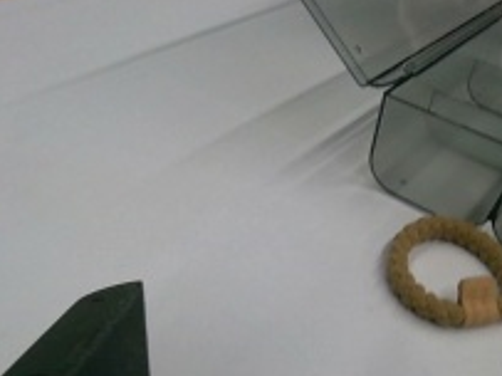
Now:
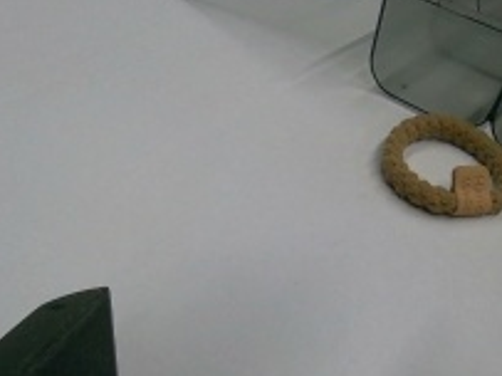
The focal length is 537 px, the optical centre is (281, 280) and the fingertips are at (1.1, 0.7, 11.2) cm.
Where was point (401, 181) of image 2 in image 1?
[408, 294]
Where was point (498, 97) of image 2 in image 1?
[498, 198]
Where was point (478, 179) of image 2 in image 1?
[485, 290]
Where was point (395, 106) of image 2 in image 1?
[396, 204]
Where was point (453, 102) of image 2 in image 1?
[453, 197]
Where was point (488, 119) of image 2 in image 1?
[489, 219]
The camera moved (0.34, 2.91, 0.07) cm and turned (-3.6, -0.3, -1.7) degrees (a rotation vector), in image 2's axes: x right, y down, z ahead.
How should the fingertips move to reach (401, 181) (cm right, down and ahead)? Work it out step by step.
In image 1: (408, 294)
Lens distortion: small
With the camera's turn undone = (408, 294) rotated by (3.6, 0.3, 1.7) degrees = (411, 264)
Disparity in y = 264 - 181 = 83 px
Pixels from centre = 264 - 280 = -16 px
Depth = (focal length * move down - pixels from centre * move ahead) / disparity = (537 * 2.91 - (-16) * 0.07) / 83 = (1562.67 - (-1.12)) / 83 = 1563.79 / 83 = 18.8 cm
Right of the camera = (x - centre x) * depth / focal length = (401 - 281) * 18.8 / 537 = 4.2 cm
Down from the camera = (y - centre y) * depth / focal length = (181 - 280) * 18.8 / 537 = -3.5 cm
Offset = (right, down, depth) - fingertips = (4.2, -3.5, 18.8) - (1.1, 0.7, 11.2) = (3.1, -4.2, 7.6) cm
Between the fingers? no
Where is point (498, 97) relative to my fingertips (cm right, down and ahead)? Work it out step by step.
In image 1: (498, 198)
Lens distortion: small
With the camera's turn undone = (498, 198) rotated by (3.6, 0.3, 1.7) degrees = (507, 170)
Disparity in y = 170 - 97 = 73 px
Pixels from centre = 170 - 280 = -110 px
Depth = (focal length * move down - pixels from centre * move ahead) / disparity = (537 * 2.91 - (-110) * 0.07) / 73 = (1562.67 - (-7.7)) / 73 = 1570.37 / 73 = 21.5 cm
Right of the camera = (x - centre x) * depth / focal length = (498 - 281) * 21.5 / 537 = 8.7 cm
Down from the camera = (y - centre y) * depth / focal length = (97 - 280) * 21.5 / 537 = -7.3 cm
Offset = (right, down, depth) - fingertips = (8.7, -7.3, 21.5) - (1.1, 0.7, 11.2) = (7.6, -8.0, 10.3) cm
Between the fingers? no
